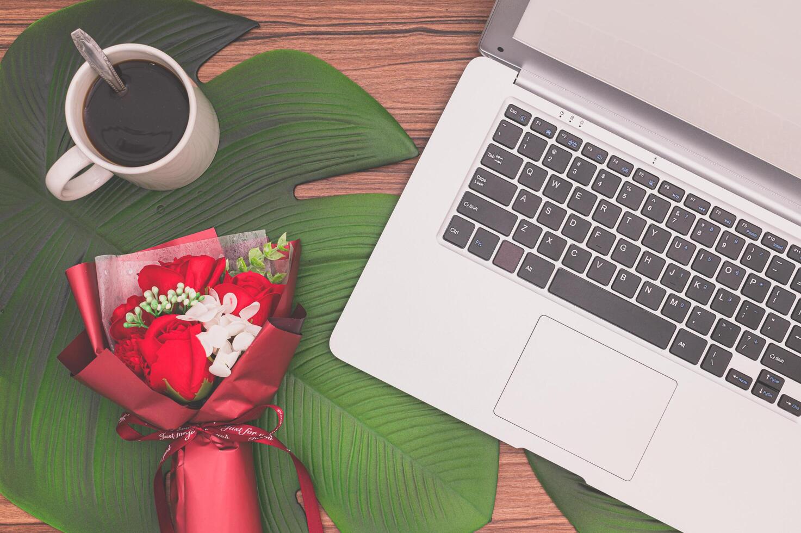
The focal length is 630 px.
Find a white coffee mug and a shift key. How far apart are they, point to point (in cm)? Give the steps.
White coffee mug: at (144, 175), depth ≈ 40.3 cm
Shift key: at (486, 213), depth ≈ 43.5 cm
Gap in the image plane ≈ 22.3 cm
Depth gap = 43.5 − 40.3 = 3.2 cm
Distance = √(gap in the image plane² + depth gap²) = √(22.3² + 3.2²) = 22.5 cm
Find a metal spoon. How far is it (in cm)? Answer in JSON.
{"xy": [97, 59], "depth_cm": 37.9}
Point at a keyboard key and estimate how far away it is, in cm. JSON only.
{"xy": [613, 309], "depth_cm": 43.6}
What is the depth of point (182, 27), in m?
0.47
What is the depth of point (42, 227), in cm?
45.4
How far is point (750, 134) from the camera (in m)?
0.42
